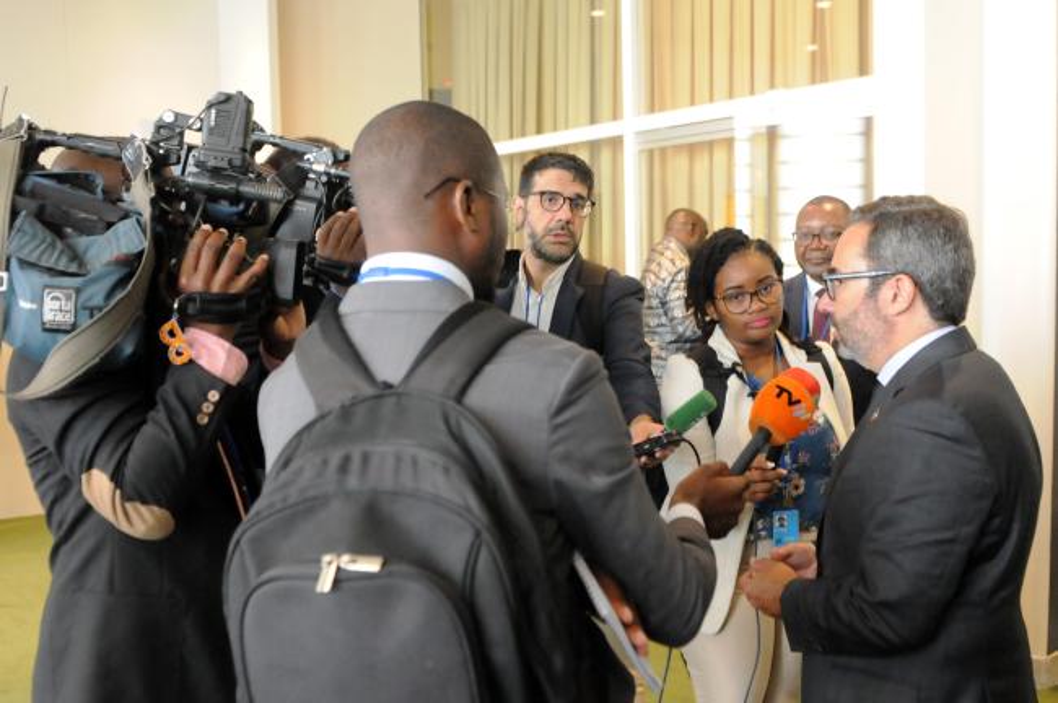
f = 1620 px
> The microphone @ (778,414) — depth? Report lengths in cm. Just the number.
306.8
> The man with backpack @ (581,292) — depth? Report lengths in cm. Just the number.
400.9
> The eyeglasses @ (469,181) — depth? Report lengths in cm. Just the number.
225.7
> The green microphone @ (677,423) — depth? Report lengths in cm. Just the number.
320.0
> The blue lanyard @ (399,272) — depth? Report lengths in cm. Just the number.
225.3
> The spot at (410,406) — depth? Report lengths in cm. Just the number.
214.6
